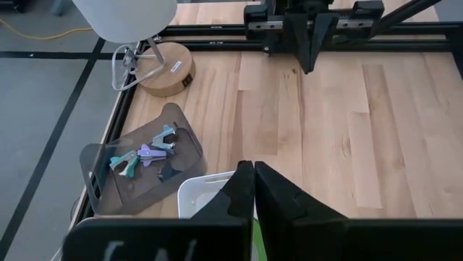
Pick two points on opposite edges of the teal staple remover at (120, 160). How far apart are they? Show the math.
Actual size: about 5.0 cm
Opposite edges: (111, 157), (135, 165)
Size in pixels = sqrt((135 - 111)^2 + (165 - 157)^2) = 25 px
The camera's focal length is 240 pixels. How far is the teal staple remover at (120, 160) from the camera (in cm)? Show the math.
Depth = focal length * actual size / size in pixels = 240 * 5.0 / 25 = 48.0 cm
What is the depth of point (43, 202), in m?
1.35
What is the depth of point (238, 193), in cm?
7.3
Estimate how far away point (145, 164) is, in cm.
46.9
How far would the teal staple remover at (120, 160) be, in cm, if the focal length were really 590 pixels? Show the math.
Depth = focal length * actual size / size in pixels = 590 * 5.0 / 25 = 118.0 cm
